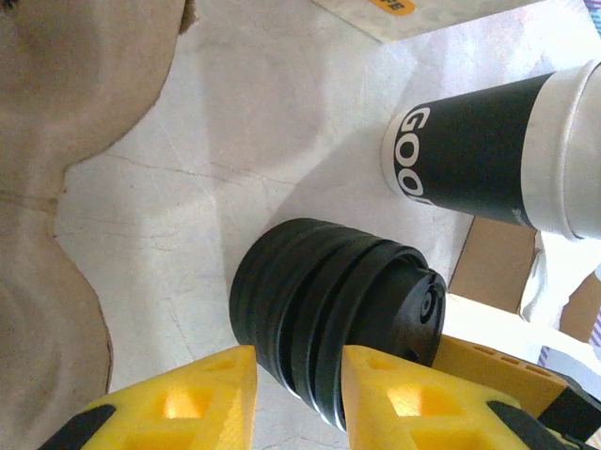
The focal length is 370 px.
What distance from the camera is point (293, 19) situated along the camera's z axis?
0.623 ft

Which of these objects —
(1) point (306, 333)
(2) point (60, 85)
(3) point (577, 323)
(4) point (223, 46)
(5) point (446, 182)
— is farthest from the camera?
(3) point (577, 323)

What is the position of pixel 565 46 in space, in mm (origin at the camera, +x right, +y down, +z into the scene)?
(281, -189, 392)

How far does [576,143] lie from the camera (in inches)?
5.87

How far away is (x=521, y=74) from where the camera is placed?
1.126 feet

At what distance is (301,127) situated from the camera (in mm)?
203

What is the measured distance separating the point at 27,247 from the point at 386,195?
215mm

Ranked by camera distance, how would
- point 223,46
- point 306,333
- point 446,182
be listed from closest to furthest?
point 306,333
point 223,46
point 446,182

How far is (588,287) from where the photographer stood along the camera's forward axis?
0.426 meters

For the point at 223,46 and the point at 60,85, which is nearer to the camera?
the point at 60,85

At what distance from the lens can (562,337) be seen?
1.037 ft

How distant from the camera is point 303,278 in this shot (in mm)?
159

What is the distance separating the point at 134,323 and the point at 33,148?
0.111m

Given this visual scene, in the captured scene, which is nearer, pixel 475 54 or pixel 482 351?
pixel 482 351

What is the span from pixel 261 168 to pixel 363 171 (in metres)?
0.076

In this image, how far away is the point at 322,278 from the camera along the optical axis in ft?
0.509

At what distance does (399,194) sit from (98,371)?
0.220 metres

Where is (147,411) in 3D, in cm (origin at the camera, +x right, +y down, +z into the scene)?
(-2.6, 3.2, 6.2)

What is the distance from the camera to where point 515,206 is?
18.0cm

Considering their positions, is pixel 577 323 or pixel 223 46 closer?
pixel 223 46

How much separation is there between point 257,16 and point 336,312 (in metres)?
0.144

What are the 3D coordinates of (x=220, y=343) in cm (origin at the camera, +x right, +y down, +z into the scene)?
(-4.2, 6.3, 19.4)
